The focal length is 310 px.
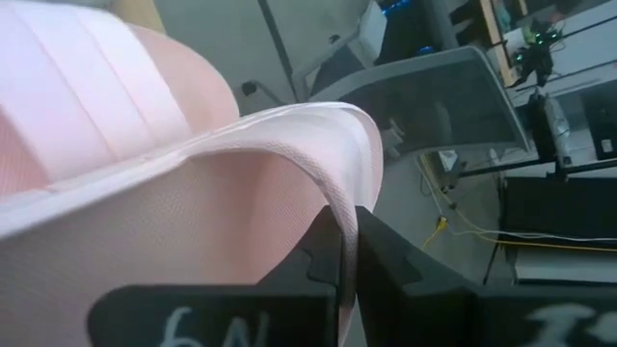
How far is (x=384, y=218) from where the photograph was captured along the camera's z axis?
7.316 ft

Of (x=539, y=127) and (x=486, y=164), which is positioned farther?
(x=486, y=164)

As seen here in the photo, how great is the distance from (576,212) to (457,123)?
3.513 metres

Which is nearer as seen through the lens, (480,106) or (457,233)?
(480,106)

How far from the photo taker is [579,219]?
346.1 cm

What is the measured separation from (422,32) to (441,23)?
13.6cm

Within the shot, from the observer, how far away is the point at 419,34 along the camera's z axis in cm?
235.5

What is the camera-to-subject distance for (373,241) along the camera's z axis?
0.253 ft

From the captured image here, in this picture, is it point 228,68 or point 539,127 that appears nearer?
point 228,68

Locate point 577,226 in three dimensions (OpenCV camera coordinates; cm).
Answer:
(304.3, 60.8, 348.1)

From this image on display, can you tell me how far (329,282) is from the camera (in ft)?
0.191

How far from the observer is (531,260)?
3.942m

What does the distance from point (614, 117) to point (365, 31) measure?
259.7cm

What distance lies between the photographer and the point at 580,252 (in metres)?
3.729

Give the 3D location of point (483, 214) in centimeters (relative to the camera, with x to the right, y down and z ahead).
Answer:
(202.9, 48.9, 359.3)

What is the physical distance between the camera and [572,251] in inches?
148.36

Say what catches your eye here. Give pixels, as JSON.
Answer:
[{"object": "pink slide", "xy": [174, 183]}]

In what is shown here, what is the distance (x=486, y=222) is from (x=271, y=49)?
3.227 m
